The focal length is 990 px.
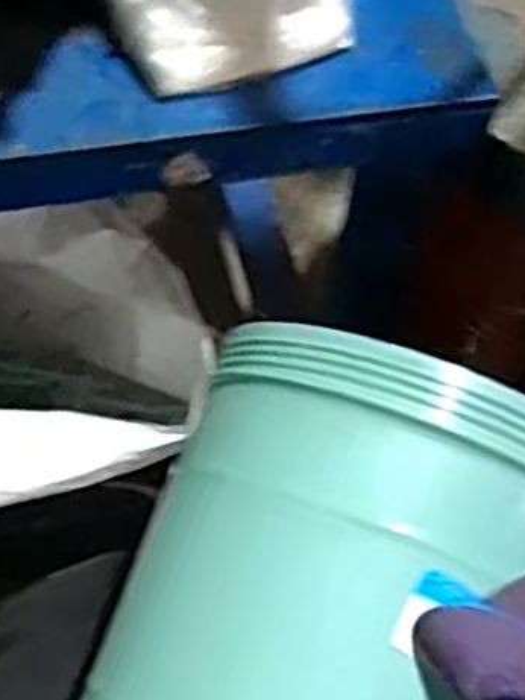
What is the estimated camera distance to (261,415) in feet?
1.116

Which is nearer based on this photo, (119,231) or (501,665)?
(501,665)

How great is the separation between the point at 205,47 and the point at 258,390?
26.3 centimetres

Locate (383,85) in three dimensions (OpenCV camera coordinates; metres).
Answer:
(0.068, -0.149, 0.559)

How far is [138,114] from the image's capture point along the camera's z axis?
0.529 meters

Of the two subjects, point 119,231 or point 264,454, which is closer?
point 264,454

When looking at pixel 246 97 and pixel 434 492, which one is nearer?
pixel 434 492

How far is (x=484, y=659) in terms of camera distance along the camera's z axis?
0.893 ft

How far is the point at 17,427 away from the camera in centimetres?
74.9

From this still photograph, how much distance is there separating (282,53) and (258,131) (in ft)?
0.152

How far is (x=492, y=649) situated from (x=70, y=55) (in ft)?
1.327

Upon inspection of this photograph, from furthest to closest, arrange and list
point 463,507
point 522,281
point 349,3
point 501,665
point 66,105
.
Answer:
point 522,281
point 349,3
point 66,105
point 463,507
point 501,665

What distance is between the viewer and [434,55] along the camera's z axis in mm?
573

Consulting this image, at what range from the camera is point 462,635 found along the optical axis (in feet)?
0.916

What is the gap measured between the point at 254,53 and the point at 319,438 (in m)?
0.285

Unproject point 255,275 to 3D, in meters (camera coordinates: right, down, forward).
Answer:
(-0.008, -0.087, 1.153)

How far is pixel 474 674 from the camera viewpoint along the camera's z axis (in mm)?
270

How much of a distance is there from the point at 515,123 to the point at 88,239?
31.8 cm

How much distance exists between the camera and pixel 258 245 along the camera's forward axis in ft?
3.759

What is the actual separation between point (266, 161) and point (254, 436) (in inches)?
10.19

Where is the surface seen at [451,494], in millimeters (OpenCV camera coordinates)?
(61, 47, 320)

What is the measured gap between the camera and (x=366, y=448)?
0.331 meters

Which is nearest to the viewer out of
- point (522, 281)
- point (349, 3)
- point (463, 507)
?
point (463, 507)
